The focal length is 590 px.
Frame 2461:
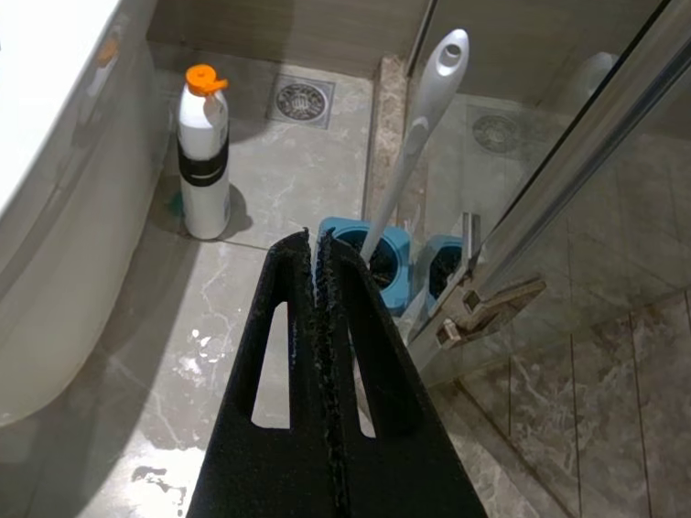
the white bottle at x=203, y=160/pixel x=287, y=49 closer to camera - The white bottle at x=203, y=160
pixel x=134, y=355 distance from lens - 71.1 centimetres
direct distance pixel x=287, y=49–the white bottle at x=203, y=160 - 39.9 centimetres
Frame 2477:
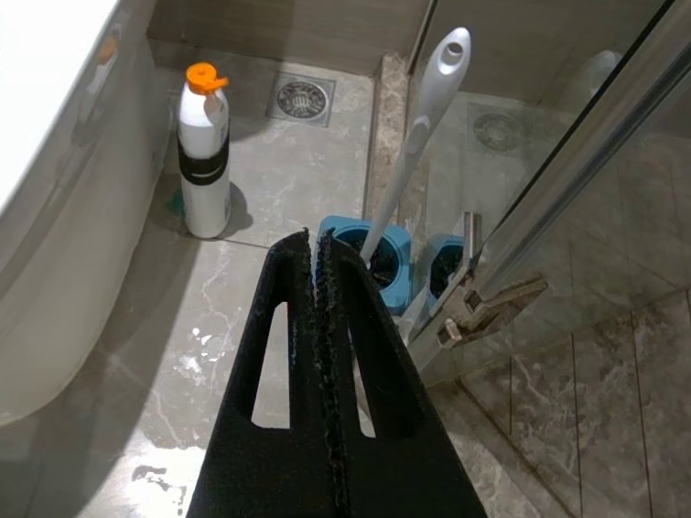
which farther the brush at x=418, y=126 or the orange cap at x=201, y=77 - The orange cap
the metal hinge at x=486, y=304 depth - 45.0 centimetres
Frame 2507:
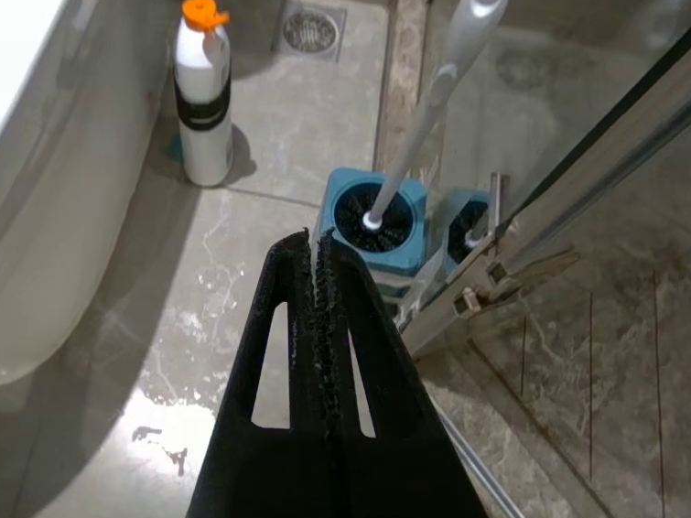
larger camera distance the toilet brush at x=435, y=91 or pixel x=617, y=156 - The toilet brush at x=435, y=91
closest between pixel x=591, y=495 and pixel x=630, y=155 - Pixel x=630, y=155
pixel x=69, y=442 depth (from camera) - 61.4 centimetres
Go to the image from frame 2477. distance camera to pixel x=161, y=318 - 73.9 centimetres
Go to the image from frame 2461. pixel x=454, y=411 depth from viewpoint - 71.0 centimetres
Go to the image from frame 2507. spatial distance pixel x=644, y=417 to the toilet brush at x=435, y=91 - 51.6 centimetres
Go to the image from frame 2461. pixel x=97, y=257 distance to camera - 66.7 centimetres
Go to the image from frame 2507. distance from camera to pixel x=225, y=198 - 76.2 centimetres
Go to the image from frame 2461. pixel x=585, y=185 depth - 33.1 centimetres
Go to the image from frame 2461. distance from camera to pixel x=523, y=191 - 39.1 centimetres
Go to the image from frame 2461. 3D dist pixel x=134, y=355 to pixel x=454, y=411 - 39.4 centimetres
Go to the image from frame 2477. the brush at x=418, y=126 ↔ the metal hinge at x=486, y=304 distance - 14.3 centimetres
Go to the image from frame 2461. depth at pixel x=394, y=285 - 63.0 centimetres
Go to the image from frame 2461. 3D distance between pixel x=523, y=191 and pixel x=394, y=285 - 25.6 centimetres
